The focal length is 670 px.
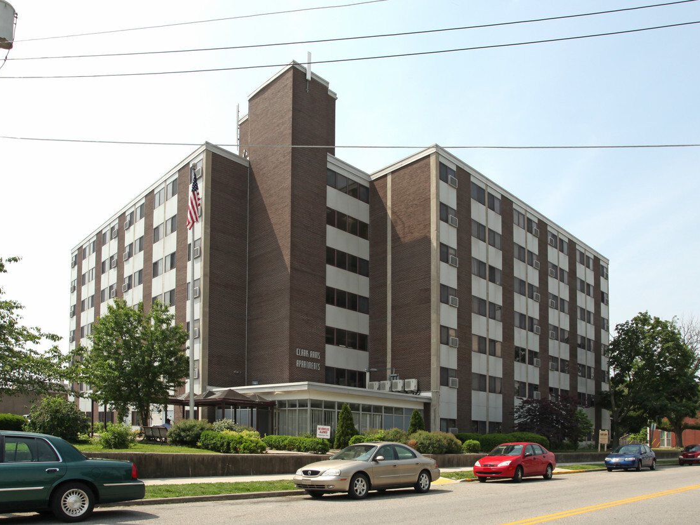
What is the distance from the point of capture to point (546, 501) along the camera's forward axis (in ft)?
52.3

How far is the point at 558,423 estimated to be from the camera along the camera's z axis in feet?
143

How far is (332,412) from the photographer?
3565 centimetres

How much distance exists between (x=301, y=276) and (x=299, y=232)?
269 centimetres

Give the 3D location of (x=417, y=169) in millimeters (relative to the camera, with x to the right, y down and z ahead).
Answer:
(4444, -6171, 44037)

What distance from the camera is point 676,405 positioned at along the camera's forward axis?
54.7 meters

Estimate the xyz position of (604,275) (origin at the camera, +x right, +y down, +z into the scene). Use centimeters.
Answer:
(2611, 130, 6853)

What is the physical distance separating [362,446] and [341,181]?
29.1m

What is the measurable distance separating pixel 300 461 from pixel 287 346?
49.2 feet

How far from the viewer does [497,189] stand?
49.8 metres

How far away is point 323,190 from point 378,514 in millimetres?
31222

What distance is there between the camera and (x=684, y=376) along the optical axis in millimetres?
55511

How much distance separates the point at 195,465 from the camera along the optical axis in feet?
65.8

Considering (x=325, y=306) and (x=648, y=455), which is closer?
(x=648, y=455)

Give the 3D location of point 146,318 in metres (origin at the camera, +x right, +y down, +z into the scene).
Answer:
(-10.46, 2.91, 34.20)

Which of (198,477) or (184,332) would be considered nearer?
(198,477)

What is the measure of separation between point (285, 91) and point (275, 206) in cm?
744

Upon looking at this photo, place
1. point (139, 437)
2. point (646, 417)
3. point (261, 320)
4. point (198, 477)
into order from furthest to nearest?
point (646, 417)
point (261, 320)
point (139, 437)
point (198, 477)

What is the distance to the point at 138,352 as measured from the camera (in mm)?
32853

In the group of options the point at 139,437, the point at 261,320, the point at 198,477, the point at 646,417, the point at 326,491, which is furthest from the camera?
the point at 646,417

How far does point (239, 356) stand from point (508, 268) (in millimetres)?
21232

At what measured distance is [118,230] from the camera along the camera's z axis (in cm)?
5559
